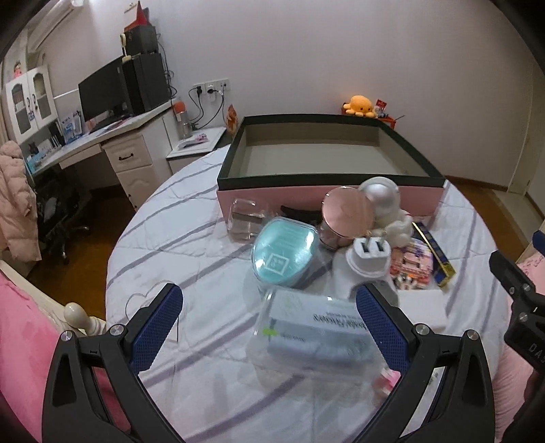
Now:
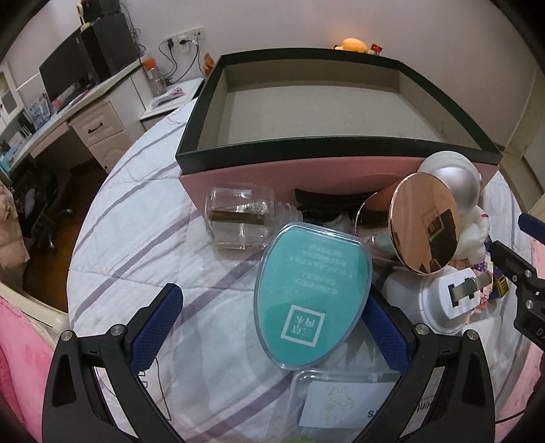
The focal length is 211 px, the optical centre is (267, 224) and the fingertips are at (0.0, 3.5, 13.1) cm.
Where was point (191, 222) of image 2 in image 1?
[217, 224]
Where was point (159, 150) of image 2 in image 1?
[196, 180]
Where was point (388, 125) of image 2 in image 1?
[359, 167]
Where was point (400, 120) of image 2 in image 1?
[370, 164]
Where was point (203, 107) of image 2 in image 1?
[232, 153]
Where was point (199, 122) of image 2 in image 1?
[229, 162]
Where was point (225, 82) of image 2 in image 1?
[245, 138]
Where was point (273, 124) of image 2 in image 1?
[276, 168]
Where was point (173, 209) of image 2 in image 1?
[205, 215]
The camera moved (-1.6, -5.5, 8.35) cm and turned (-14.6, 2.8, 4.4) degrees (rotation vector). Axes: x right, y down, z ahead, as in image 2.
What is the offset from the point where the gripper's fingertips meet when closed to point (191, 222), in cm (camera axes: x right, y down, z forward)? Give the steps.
In image 1: (217, 224)
Lens distortion: small
With the camera's turn undone = (217, 224) rotated by (14.6, -2.8, -4.4) degrees = (202, 173)
Parallax in y = 173 − 222 = -49 px
Pixels from centre = 173 − 224 = -51 px
Depth = (focal length × move down − pixels from centre × move ahead) / parallax = (211 × (-5.5) − (-51) × 8.35) / (-49) = (-1160.5 − (-425.85)) / (-49) = -734.65 / (-49) = 15.0 cm
Right of the camera ≈ -5.7 cm
Down from the camera ≈ -0.1 cm
From the fingertips = (right, down, depth) − fingertips = (-5.7, -0.1, 15.0) − (0.0, 3.5, 13.1) = (-5.7, -3.6, 1.9) cm
Is that point where the fingertips would close? no
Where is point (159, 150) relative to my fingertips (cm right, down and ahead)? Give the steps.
In image 1: (196, 180)
Lens distortion: too large to triangulate
Estimated depth ≈ 19.8 cm
Right of the camera ≈ -11.8 cm
Down from the camera ≈ -8.1 cm
From the fingertips = (right, down, depth) − fingertips = (-11.8, -8.1, 19.8) − (0.0, 3.5, 13.1) = (-11.8, -11.6, 6.7) cm
Is that point where the fingertips would close? no
